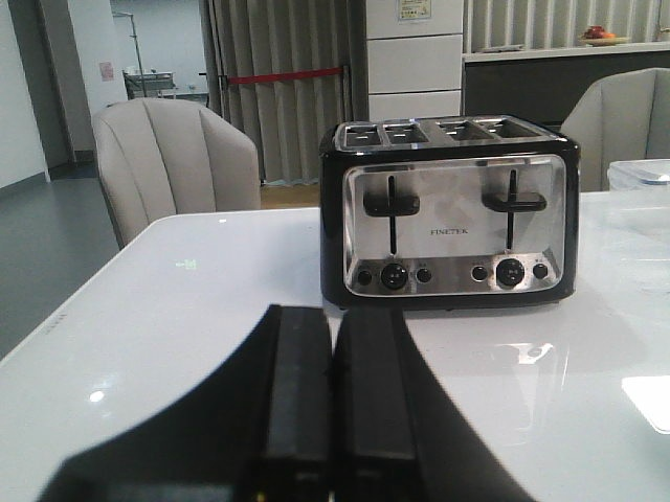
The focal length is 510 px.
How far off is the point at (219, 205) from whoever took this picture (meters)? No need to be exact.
Depth: 1.68 m.

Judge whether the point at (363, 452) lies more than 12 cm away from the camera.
No.

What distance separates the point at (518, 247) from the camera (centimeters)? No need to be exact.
I'd estimate 51 cm.

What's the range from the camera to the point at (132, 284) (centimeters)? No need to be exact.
The point at (132, 284) sits about 66 cm away.

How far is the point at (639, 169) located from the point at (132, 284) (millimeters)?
About 706 mm, straight-line.

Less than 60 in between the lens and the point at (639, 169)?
Yes.

